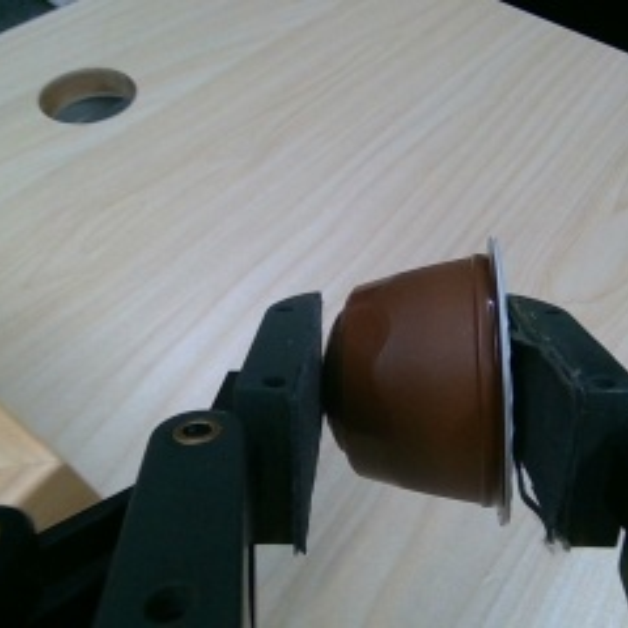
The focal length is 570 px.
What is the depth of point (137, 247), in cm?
24.5
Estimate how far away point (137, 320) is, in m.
0.224
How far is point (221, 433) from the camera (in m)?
0.071
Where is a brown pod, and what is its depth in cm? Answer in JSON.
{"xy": [414, 351], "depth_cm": 9.1}
